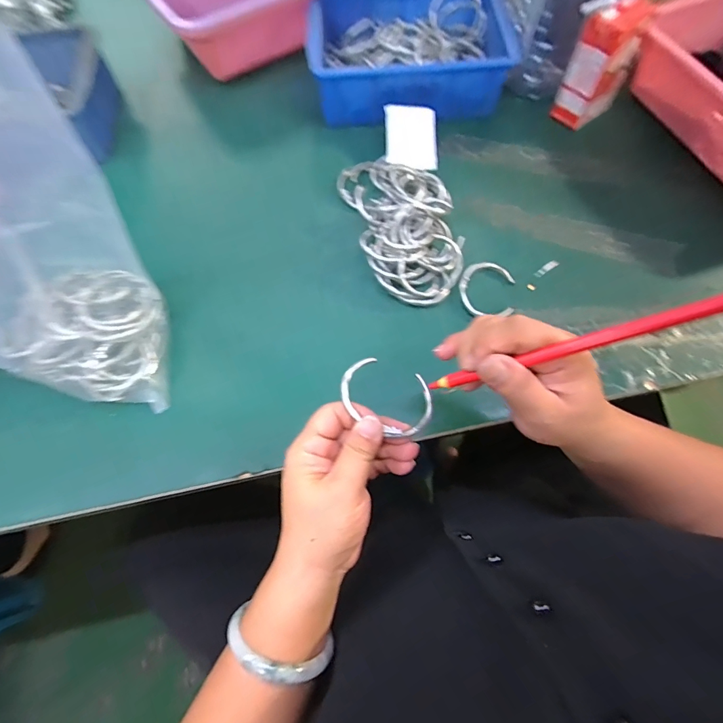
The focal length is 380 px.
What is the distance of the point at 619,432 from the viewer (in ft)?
0.81

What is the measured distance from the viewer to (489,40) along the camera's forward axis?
496mm

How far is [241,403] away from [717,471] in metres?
0.39

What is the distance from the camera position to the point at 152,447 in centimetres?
35.4

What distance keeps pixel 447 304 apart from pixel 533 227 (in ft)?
0.47

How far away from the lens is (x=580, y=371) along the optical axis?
22.5cm

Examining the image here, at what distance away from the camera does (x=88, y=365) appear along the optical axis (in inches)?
13.50

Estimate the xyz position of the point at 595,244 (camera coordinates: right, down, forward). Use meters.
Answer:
(0.254, -0.127, 0.415)

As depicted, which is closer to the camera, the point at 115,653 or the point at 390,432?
the point at 390,432

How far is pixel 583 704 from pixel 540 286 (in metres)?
0.34

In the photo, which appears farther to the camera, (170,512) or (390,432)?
(170,512)

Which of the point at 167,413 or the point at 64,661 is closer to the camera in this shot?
the point at 167,413

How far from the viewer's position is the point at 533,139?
0.55 metres

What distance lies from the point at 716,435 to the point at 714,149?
50.43 inches

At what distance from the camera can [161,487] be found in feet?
1.15

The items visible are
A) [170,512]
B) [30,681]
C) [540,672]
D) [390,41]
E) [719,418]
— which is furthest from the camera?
[719,418]

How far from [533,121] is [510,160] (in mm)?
133

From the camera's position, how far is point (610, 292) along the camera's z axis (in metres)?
0.38

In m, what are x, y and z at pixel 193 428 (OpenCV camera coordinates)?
(-0.163, 0.064, 0.369)

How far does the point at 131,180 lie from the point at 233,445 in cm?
33.4

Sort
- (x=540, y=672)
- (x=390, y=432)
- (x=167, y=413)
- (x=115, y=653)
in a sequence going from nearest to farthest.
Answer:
1. (x=540, y=672)
2. (x=390, y=432)
3. (x=167, y=413)
4. (x=115, y=653)

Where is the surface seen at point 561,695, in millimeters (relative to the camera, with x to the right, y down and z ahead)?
(83, 139, 159)

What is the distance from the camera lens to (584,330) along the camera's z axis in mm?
383
